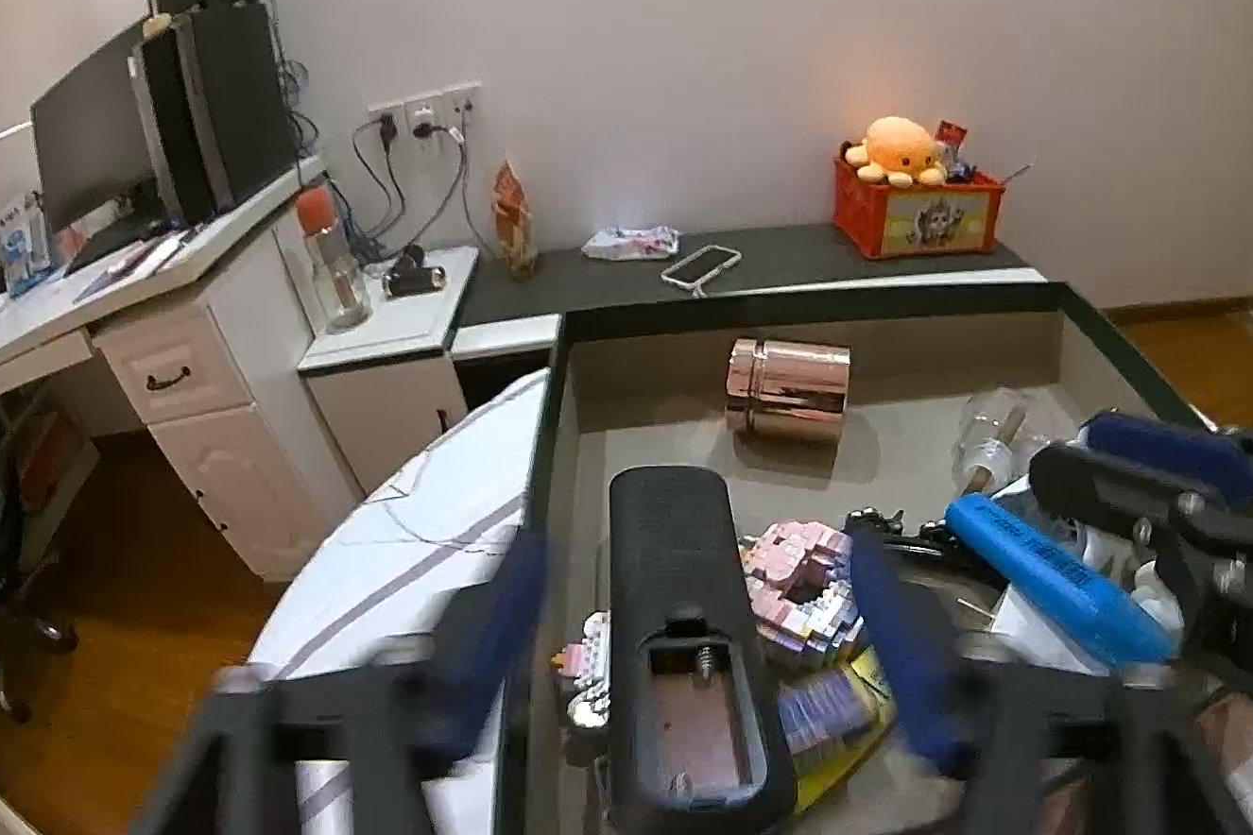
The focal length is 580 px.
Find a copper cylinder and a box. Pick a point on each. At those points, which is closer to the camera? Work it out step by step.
Copper cylinder: pixel (788, 390), depth: about 24.1 cm
Box: pixel (888, 220), depth: about 104.5 cm
Comparison: 24.1 < 104.5
Closer to the camera: copper cylinder
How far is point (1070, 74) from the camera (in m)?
1.087
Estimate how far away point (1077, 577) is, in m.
0.149
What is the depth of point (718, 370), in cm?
27.7
